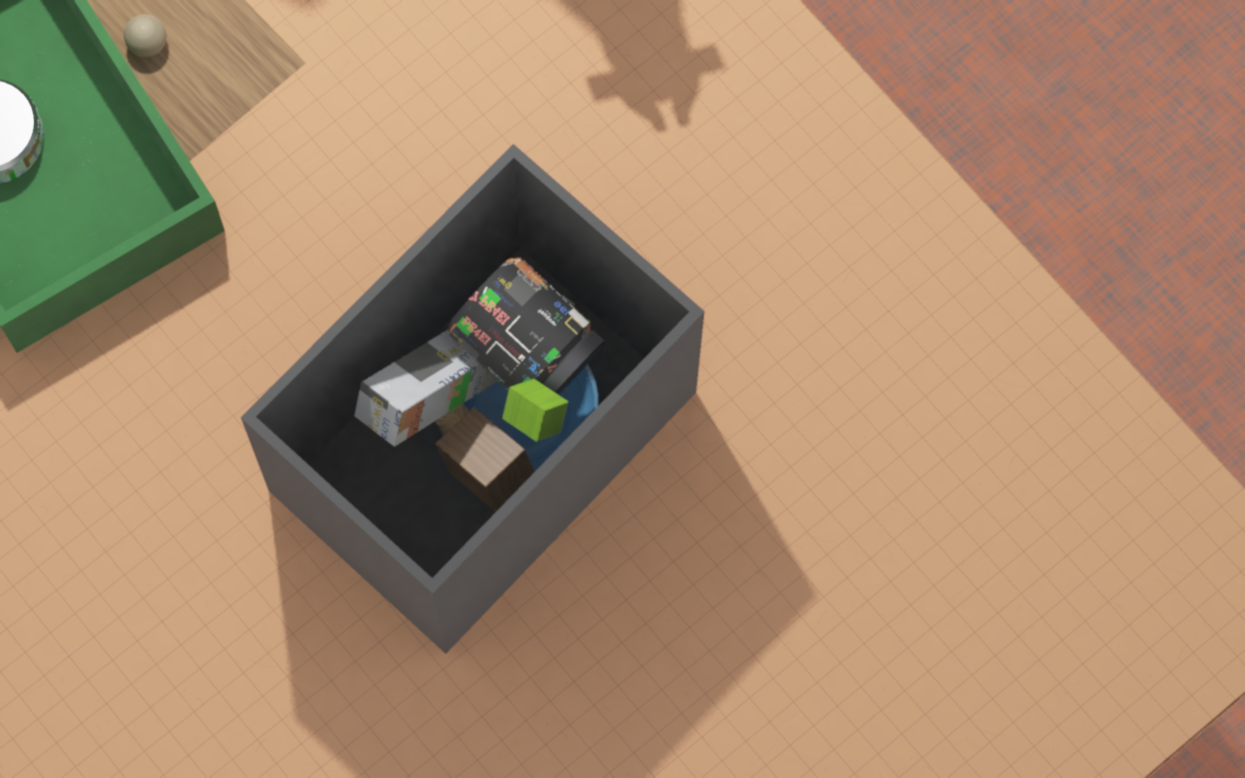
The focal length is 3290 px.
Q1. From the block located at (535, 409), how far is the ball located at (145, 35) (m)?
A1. The vector from the block located at (535, 409) to the ball located at (145, 35) has a length of 0.52 m.

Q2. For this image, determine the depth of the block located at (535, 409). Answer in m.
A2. The block located at (535, 409) is at a depth of 2.51 m.

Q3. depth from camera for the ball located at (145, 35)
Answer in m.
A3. Along the camera's viewing axis, the ball located at (145, 35) is 2.77 m out.

